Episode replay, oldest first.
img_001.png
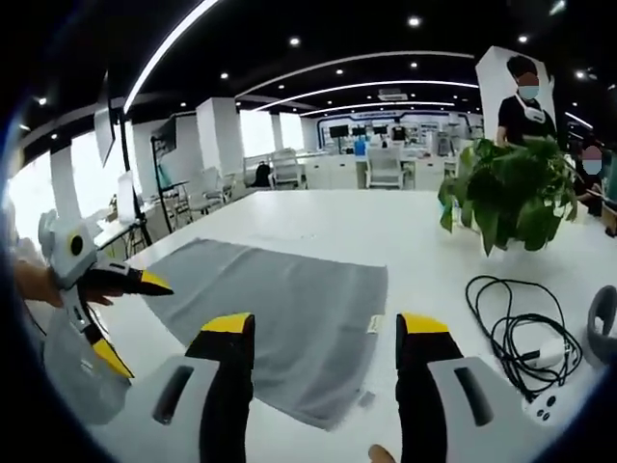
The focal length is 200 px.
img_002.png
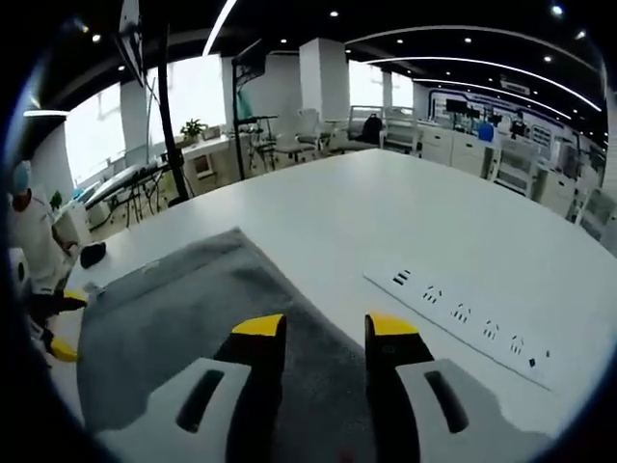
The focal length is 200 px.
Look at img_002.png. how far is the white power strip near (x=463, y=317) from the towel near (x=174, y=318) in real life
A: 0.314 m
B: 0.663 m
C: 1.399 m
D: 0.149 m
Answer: A
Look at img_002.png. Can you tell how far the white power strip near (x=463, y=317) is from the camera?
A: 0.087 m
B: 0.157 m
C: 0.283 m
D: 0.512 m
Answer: B
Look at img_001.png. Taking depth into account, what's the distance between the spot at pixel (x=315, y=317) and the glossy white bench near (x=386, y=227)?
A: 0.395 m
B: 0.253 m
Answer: A
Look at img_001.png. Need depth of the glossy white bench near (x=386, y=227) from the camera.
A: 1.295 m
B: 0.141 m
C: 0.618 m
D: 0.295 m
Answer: C
